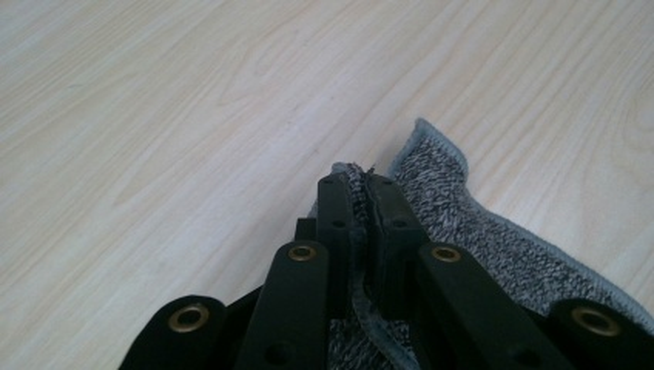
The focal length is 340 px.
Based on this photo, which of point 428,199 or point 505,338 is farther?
point 428,199

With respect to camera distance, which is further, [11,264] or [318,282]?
[11,264]

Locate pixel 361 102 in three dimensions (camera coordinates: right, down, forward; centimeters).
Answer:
(1.8, -4.4, 18.0)

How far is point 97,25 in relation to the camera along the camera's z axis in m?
0.201

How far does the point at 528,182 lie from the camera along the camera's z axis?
0.165 m

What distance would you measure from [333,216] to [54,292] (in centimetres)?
15.5

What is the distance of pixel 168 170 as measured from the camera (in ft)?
0.567

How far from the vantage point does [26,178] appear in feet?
0.573

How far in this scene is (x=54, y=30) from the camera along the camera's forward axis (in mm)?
201

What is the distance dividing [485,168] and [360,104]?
7.2 cm

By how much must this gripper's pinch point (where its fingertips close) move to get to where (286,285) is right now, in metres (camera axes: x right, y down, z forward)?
(-0.017, 0.012, -0.050)

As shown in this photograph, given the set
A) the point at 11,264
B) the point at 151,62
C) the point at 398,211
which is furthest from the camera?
the point at 151,62

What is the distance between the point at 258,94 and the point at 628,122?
7.65 inches

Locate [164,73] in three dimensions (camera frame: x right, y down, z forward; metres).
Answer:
(-0.093, -0.064, 0.190)

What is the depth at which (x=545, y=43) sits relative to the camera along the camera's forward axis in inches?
7.33

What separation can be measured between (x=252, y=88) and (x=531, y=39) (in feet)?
0.523

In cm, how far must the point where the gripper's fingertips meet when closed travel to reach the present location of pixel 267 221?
6.4

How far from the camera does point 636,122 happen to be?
0.562 ft

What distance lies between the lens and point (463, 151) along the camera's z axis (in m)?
0.170

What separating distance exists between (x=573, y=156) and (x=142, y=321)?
0.223m

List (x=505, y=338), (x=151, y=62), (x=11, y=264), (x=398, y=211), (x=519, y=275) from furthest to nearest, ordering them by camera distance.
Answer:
(x=151, y=62) > (x=11, y=264) > (x=519, y=275) > (x=398, y=211) > (x=505, y=338)

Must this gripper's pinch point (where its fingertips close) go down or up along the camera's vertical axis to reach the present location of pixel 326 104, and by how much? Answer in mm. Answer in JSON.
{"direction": "up", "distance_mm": 51}

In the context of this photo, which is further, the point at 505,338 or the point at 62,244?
the point at 62,244

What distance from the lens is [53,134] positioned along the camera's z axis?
18.1cm

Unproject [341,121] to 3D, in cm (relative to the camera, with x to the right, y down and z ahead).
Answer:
(0.8, -3.4, 17.7)

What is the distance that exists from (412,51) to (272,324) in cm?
17.5

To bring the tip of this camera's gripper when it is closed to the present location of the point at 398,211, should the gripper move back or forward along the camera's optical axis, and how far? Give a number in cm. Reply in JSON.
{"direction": "back", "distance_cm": 2.4}
